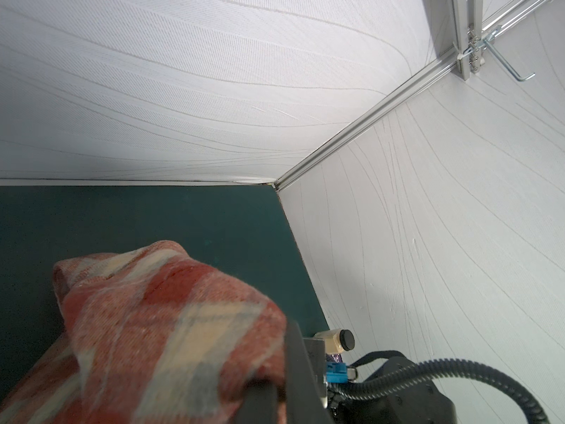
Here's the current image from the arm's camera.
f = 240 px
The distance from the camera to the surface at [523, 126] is 48.2 cm.
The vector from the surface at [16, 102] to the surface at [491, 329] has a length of 84.2 cm.
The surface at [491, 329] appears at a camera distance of 51.6 cm.
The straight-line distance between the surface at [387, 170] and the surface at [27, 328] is 72.6 cm.
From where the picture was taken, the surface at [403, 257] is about 60.6 cm away.
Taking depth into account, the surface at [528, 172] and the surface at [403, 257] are 29.0 cm apart.
